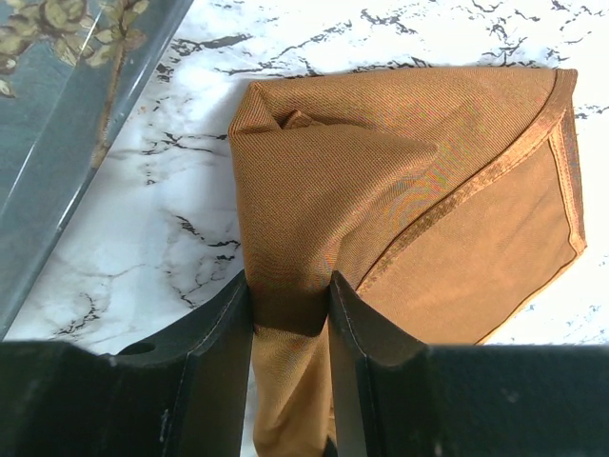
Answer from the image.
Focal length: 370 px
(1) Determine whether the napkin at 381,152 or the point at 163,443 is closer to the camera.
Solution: point at 163,443
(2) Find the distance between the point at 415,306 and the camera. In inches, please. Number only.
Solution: 8.7
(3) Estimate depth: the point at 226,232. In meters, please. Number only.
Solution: 0.136
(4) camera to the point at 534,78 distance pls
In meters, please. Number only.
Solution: 0.154
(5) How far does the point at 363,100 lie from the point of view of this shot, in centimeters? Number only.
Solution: 12.5
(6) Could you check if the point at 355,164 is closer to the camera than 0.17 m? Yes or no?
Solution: yes
